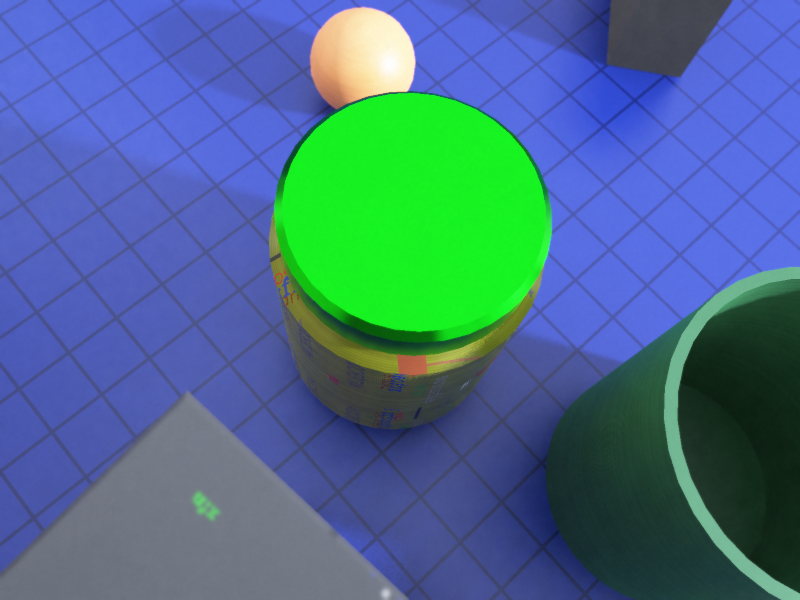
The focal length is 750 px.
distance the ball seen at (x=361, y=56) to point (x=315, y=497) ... 15.4cm
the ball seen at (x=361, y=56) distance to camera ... 26.7cm
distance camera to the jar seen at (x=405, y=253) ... 17.3cm
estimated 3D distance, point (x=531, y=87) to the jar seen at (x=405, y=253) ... 16.9cm
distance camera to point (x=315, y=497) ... 25.0cm
